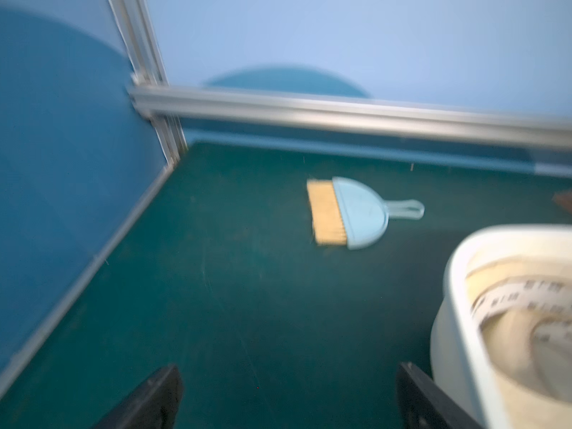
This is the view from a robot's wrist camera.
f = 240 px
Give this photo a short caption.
Light blue brush on a green surface
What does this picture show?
It shows a light blue brush with tan bristles lying on a dark green surface, with part of a round white object at the right.
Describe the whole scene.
A dark green surface is bordered by blue panels and silver metal rails at the left and back. A light blue brush with tan bristles lies toward the back, and a round white object with a beige inside is partly in view at the right. The dark tips of a gripper show at the bottom edge.
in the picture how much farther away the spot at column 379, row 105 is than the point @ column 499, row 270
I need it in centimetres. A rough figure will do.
19 cm
